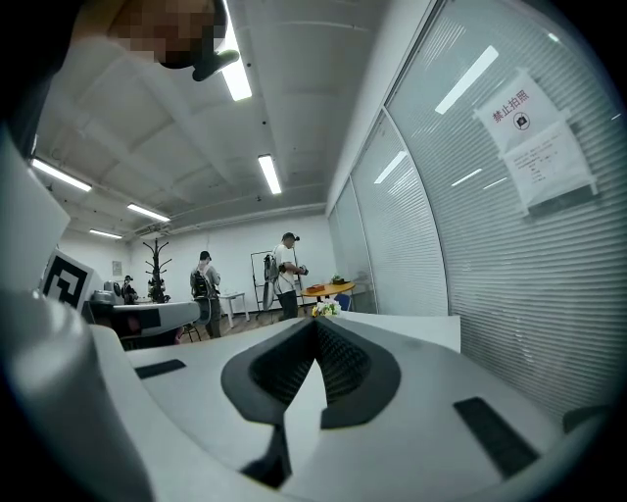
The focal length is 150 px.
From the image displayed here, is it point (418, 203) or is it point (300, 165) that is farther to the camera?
point (300, 165)

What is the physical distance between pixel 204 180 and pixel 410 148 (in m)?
4.853

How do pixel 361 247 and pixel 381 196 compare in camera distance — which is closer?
pixel 381 196

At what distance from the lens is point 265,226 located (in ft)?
15.426

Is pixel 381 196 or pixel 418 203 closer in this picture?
pixel 418 203

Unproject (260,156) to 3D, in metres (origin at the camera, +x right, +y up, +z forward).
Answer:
(-0.876, 1.457, 2.089)

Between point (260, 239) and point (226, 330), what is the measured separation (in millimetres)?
2811

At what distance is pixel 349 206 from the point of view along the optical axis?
7.980ft

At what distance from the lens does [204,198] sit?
4.364 m

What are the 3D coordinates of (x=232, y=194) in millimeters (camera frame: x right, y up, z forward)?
(-2789, 1792, 4527)

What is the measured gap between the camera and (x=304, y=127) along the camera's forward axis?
2.474 metres

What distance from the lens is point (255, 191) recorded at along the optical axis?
4517 mm

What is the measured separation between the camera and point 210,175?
3.334 metres

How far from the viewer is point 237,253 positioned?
4.534 m

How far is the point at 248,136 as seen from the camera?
2489 millimetres

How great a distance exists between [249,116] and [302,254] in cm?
373.5

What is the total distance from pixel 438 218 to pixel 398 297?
92.4 centimetres

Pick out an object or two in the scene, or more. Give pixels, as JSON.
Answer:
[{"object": "small round table", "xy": [329, 289]}]
